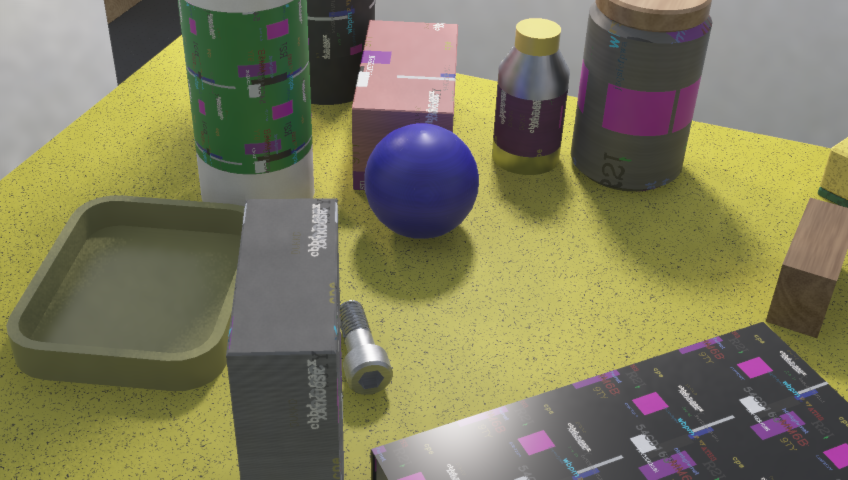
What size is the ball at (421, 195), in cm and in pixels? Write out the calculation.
Real size ≈ 7.1 cm
Endpoints: (421, 123), (421, 238)
Size in pixels = 238 − 123 = 115 px
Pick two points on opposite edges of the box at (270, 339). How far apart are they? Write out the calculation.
Real size ≈ 3.9 cm
Endpoints: (228, 341), (340, 338)
Size in pixels = √((340 − 228)² + (341 − 338)²) = 112 px
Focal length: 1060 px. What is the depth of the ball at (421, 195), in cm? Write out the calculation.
Distance from the camera = focal length × real size ÷ size in pixels = 1060 × 7.1 ÷ 115 = 65.4 cm
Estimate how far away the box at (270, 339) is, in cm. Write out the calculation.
Distance from the camera = focal length × real size ÷ size in pixels = 1060 × 3.9 ÷ 112 = 36.9 cm
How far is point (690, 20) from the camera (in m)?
0.661
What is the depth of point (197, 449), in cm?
54.1
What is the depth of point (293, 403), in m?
0.379
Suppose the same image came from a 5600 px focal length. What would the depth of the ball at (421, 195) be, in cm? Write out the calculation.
Distance from the camera = focal length × real size ÷ size in pixels = 5600 × 7.1 ÷ 115 = 345.7 cm
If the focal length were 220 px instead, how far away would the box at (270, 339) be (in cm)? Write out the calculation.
Distance from the camera = focal length × real size ÷ size in pixels = 220 × 3.9 ÷ 112 = 7.7 cm
